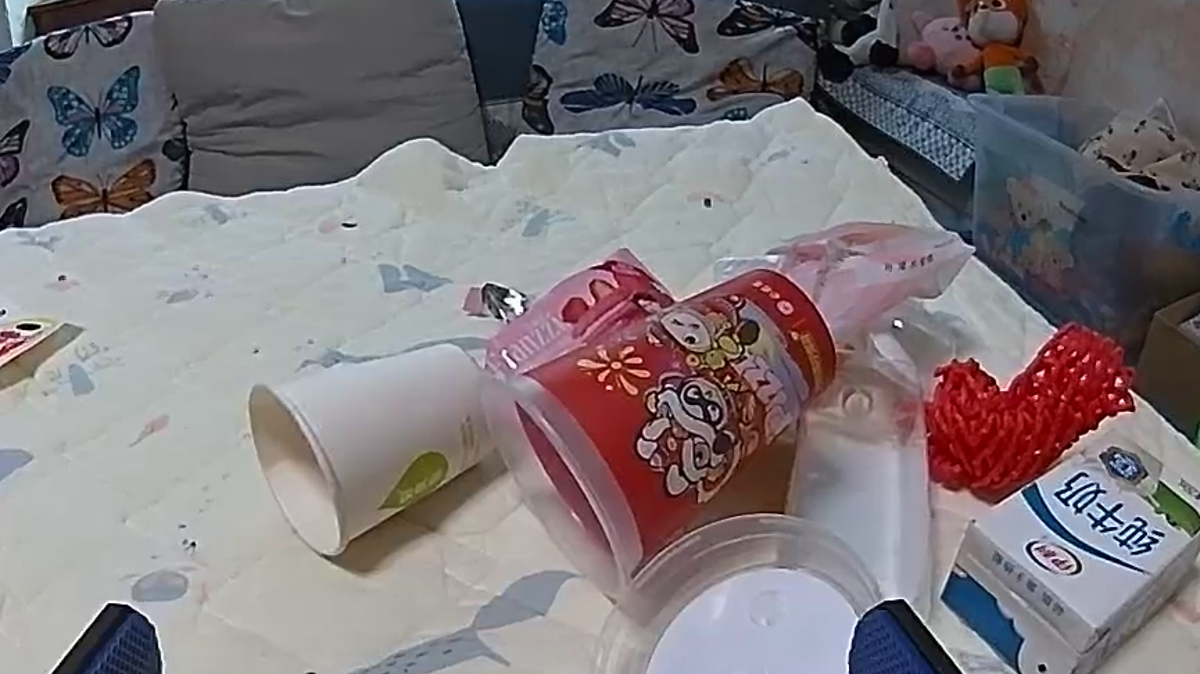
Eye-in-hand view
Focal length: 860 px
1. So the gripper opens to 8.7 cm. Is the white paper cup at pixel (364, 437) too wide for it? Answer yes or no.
No.
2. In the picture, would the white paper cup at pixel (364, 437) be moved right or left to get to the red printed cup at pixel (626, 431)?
Right.
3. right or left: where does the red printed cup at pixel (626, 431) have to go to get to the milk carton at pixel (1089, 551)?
Right.
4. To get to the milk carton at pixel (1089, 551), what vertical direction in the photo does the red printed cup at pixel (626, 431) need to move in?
Down.
